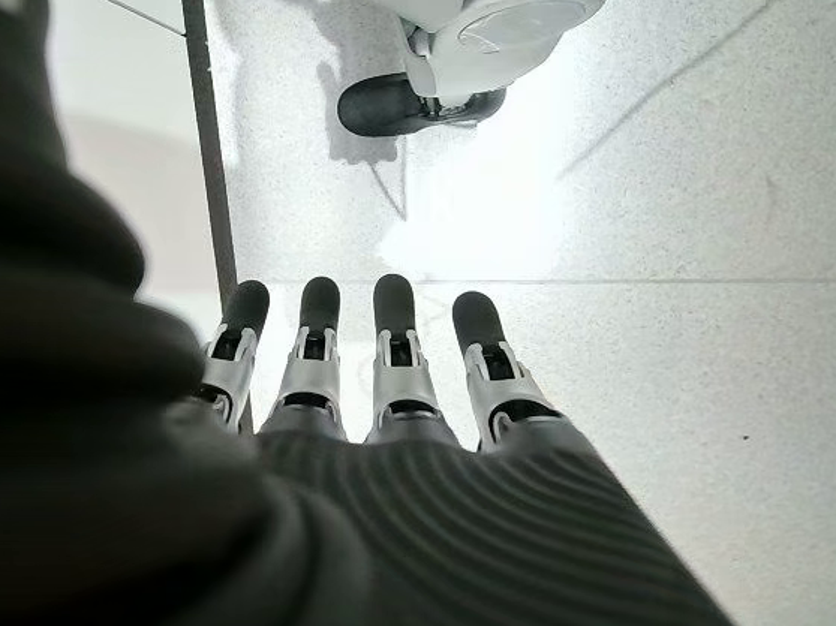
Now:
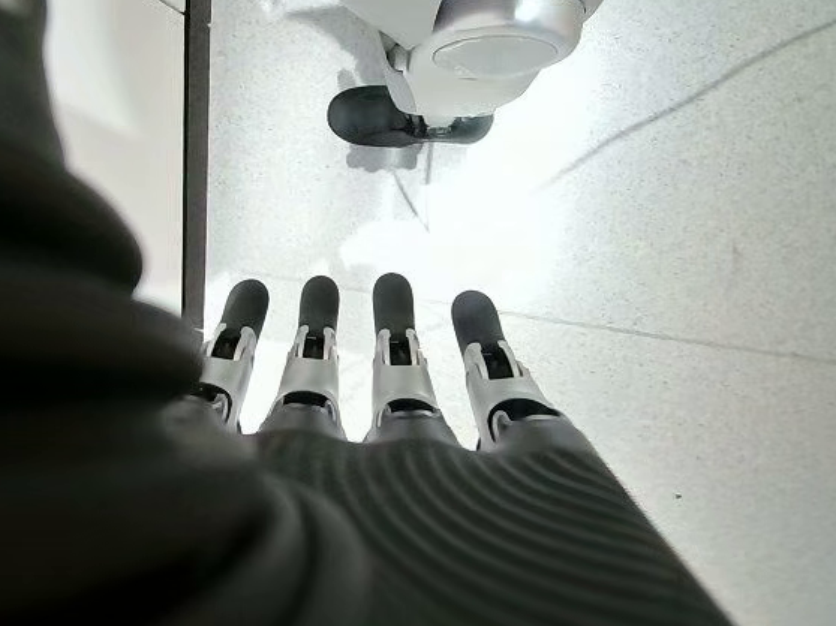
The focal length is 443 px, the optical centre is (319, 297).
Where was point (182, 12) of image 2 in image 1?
[182, 34]
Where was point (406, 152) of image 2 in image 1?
[421, 136]
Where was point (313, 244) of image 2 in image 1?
[341, 244]
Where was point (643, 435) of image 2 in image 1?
[702, 381]
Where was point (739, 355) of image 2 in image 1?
[788, 288]
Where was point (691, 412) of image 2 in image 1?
[748, 352]
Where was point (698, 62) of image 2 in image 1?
[706, 0]
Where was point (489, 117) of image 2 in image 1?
[503, 90]
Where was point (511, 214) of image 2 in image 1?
[537, 182]
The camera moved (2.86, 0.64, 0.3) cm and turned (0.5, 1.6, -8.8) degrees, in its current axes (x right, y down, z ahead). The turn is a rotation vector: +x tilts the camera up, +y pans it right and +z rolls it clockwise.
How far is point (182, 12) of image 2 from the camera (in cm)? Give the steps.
Match in image 1: (182, 34)
Lens distortion: small
With the camera's turn undone = (182, 34) rotated by (-0.5, -1.6, 8.8) degrees = (211, 18)
Disparity in x = 211 - 182 = 29 px
Pixels from centre = 211 - 319 = -108 px
Depth = (focal length * move right - pixels from centre * move ahead) / disparity = (443 * 2.86 - (-108) * 0.3) / 29 = (1266.98 - (-32.4)) / 29 = 1299.38 / 29 = 44.8 cm
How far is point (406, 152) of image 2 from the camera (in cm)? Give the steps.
Match in image 1: (421, 136)
Lens distortion: small
With the camera's turn undone = (421, 136) rotated by (-0.5, -1.6, 8.8) degrees = (431, 158)
Disparity in x = 431 - 406 = 25 px
Pixels from centre = 431 - 319 = 112 px
Depth = (focal length * move right - pixels from centre * move ahead) / disparity = (443 * 2.86 - 112 * 0.3) / 25 = (1266.98 - 33.6) / 25 = 1233.38 / 25 = 49.3 cm
